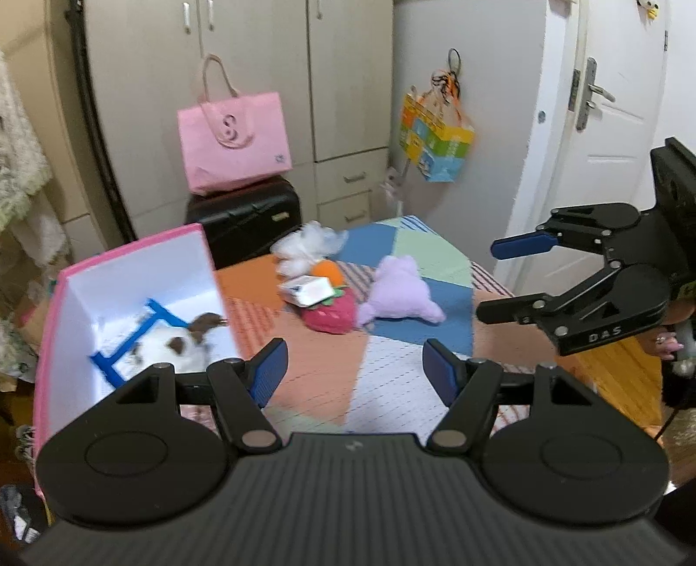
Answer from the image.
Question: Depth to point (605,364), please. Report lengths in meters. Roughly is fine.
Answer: ~1.05 m

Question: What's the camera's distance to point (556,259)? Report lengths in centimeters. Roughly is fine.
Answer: ~108 cm

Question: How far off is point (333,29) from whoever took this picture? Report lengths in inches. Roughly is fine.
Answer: ~35 in

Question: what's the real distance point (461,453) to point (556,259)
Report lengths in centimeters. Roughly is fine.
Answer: ~129 cm

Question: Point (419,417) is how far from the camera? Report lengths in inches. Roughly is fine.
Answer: ~12 in

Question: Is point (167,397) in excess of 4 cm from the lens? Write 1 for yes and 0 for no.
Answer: 1

